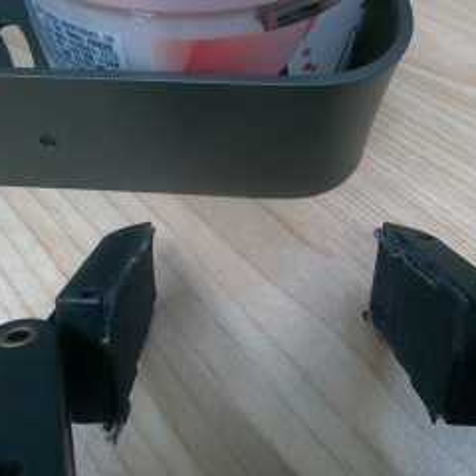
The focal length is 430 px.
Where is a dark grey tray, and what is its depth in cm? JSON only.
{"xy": [248, 135], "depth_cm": 10.3}
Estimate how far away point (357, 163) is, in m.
0.127
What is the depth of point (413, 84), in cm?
14.8
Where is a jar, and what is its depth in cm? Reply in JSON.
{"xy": [227, 36], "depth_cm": 8.7}
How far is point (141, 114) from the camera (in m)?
0.099
